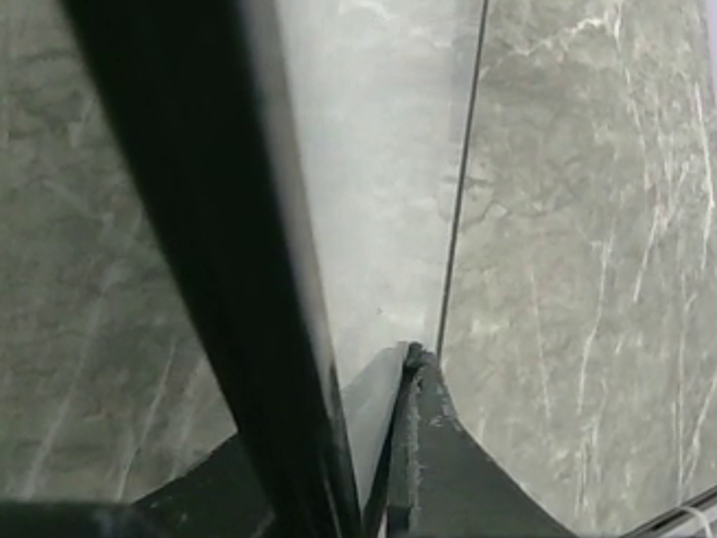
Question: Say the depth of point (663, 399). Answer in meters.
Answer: Estimated at 0.567 m.

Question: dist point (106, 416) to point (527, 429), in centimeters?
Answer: Estimated: 24.2 cm.

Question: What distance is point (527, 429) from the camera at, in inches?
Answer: I'd estimate 17.4 in.

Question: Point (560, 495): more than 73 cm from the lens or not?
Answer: No.

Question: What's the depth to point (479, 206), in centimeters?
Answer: 42.8 cm, roughly.

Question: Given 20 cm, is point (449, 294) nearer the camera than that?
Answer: No.

